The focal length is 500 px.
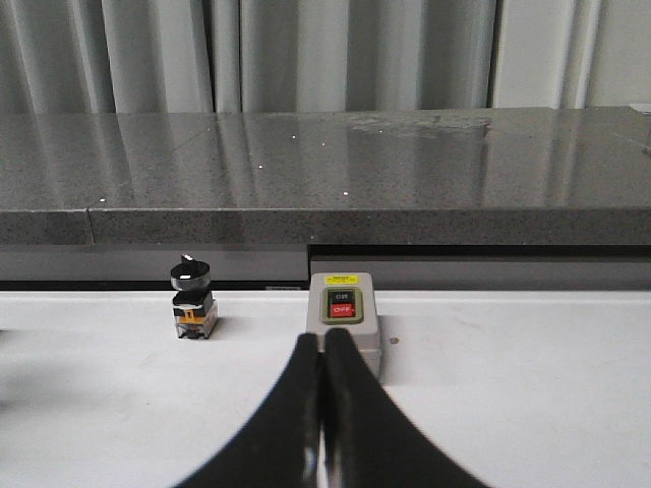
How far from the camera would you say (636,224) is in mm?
483

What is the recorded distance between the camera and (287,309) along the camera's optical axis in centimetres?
50.7

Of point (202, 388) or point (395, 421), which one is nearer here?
point (395, 421)

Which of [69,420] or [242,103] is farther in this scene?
[242,103]

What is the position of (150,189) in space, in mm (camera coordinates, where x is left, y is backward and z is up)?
(197, -575, 49)

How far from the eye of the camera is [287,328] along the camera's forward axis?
47.4cm

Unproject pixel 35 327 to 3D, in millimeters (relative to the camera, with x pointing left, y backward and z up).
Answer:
(277, -489, -92)

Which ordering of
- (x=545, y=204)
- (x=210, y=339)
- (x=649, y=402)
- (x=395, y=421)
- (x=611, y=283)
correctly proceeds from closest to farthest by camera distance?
(x=395, y=421) → (x=649, y=402) → (x=210, y=339) → (x=545, y=204) → (x=611, y=283)

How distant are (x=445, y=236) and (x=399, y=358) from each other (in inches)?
5.45

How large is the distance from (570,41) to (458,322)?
0.802m

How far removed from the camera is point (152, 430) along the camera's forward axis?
36.0 cm

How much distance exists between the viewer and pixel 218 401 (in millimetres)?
386

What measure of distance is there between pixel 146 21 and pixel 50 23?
0.220 meters

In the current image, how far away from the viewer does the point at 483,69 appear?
1.066 m

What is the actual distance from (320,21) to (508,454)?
962 mm

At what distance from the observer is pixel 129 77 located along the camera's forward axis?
3.638 ft

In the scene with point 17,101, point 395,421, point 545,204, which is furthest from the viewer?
point 17,101

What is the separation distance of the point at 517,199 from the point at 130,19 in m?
0.923

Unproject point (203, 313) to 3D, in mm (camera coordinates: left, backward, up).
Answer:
(106, -450, -73)

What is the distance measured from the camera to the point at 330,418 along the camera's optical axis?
3.57 inches

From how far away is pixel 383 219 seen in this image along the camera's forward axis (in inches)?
19.55

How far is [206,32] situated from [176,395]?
88.4cm

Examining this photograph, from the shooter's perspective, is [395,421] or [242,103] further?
[242,103]
